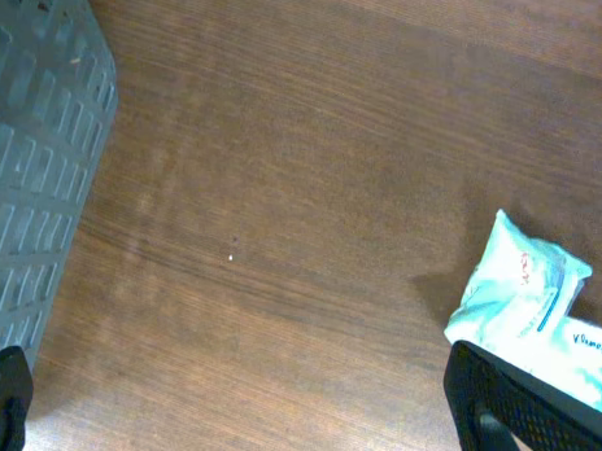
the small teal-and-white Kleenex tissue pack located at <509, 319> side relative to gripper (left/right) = right
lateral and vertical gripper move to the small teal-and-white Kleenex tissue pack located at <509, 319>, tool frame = right: 19.4cm and down: 12.6cm
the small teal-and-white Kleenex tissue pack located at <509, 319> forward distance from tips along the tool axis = 17.0cm
